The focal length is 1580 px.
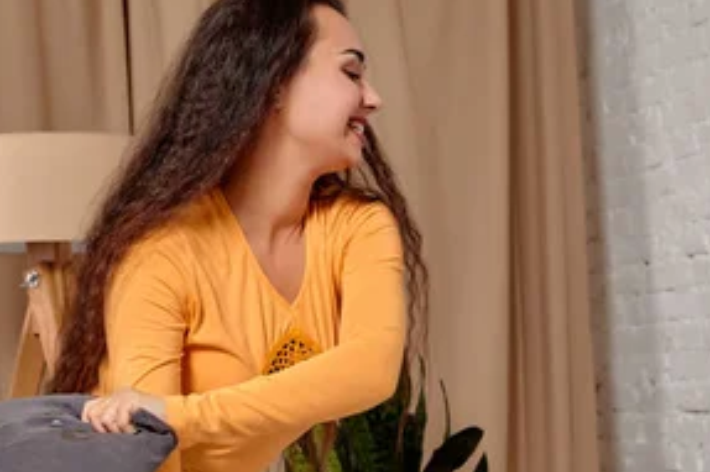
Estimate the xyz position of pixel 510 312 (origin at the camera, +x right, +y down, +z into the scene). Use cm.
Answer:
(41, 20, 414)

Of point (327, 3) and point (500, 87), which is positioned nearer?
point (327, 3)

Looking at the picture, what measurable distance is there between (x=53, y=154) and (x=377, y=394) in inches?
55.8

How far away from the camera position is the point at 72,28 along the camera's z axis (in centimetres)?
382

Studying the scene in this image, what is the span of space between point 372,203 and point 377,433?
1254 mm

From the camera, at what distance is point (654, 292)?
13.3ft

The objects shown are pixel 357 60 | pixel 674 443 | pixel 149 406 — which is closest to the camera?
pixel 149 406

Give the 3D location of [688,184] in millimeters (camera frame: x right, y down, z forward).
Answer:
(829, -131, 3893)

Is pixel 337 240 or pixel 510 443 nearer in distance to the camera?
pixel 337 240

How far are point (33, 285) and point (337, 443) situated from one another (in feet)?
2.27

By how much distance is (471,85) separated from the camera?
4185mm

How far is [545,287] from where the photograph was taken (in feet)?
13.9

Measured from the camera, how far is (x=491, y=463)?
4027mm

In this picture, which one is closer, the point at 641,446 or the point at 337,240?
the point at 337,240

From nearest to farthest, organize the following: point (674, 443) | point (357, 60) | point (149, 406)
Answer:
point (149, 406) < point (357, 60) < point (674, 443)

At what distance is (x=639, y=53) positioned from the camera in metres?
4.12

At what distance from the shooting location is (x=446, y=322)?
4.09 meters

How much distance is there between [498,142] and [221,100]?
220cm

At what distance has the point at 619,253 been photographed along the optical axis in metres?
4.19

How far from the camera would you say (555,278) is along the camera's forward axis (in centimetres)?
417

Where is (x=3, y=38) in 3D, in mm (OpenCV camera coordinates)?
(-805, -453, 3749)

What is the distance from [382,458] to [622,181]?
4.20ft

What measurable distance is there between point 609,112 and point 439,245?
61 cm
